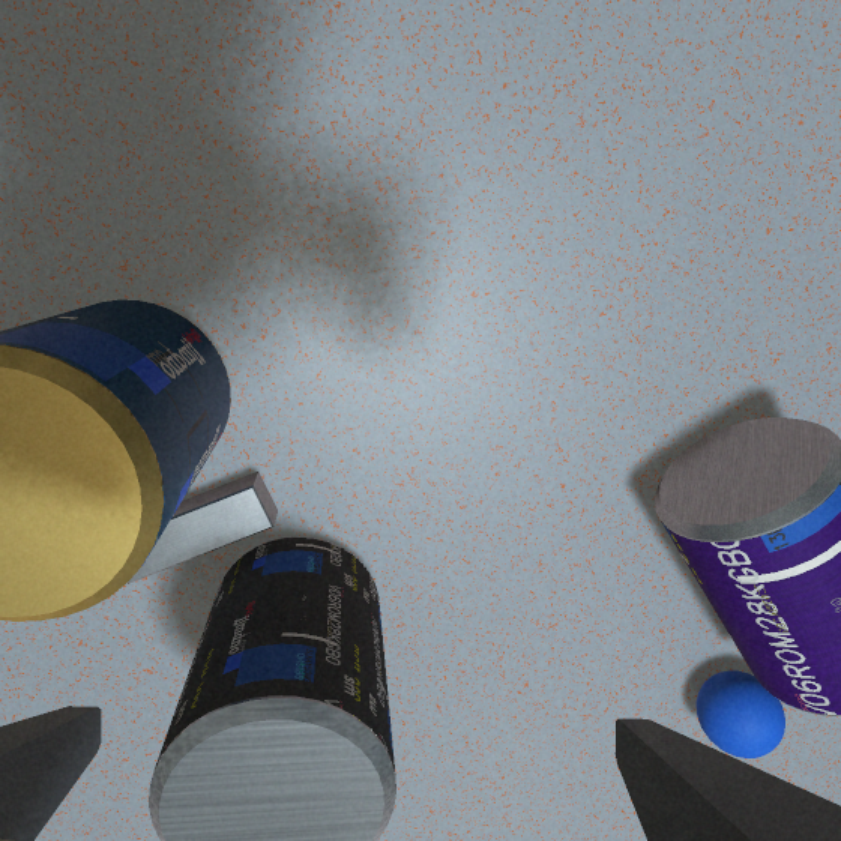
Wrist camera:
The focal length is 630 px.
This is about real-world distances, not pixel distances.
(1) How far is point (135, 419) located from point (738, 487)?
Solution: Approx. 21.7 centimetres.
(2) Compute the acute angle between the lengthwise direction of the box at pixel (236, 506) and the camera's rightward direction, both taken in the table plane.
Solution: Approx. 21°.
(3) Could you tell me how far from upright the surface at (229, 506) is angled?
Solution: Approx. 89°.
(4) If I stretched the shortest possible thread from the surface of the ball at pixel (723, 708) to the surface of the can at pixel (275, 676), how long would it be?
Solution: Approx. 16.8 centimetres.
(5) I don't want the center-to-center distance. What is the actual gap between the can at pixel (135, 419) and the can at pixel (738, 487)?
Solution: Approx. 18.2 centimetres.
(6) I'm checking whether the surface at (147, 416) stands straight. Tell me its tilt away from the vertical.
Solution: Approx. 0°.
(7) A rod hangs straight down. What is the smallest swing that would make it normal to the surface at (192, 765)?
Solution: Approx. 0°.
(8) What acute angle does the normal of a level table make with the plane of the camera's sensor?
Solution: Approx. 72°.
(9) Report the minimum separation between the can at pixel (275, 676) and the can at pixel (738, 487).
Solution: Approx. 12.5 centimetres.
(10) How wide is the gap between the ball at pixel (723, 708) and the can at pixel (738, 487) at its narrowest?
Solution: Approx. 1.1 centimetres.
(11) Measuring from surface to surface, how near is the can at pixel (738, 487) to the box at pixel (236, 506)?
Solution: Approx. 16.2 centimetres.
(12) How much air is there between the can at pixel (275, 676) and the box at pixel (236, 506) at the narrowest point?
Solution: Approx. 1.1 centimetres.
